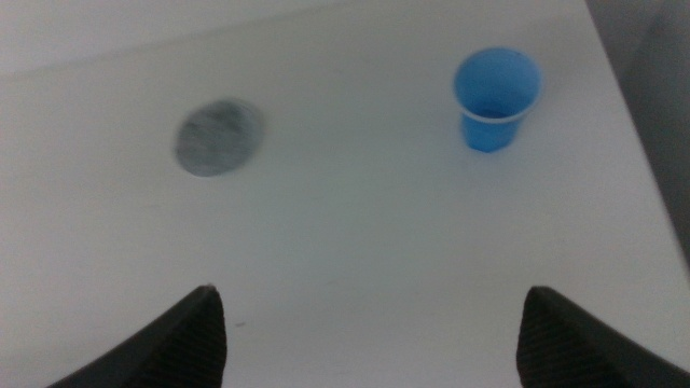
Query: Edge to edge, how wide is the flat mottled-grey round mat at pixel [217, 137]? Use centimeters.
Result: From the image, the width of the flat mottled-grey round mat at pixel [217, 137] is estimated at 10.1 cm.
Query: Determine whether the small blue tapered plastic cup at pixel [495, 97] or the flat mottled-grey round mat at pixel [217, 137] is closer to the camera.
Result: Comparing the small blue tapered plastic cup at pixel [495, 97] and the flat mottled-grey round mat at pixel [217, 137], the smaller distance from the camera belongs to the small blue tapered plastic cup.
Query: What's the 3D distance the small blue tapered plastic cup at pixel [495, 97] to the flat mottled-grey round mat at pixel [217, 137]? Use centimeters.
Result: The distance separating the small blue tapered plastic cup at pixel [495, 97] and the flat mottled-grey round mat at pixel [217, 137] is roughly 28.5 cm.
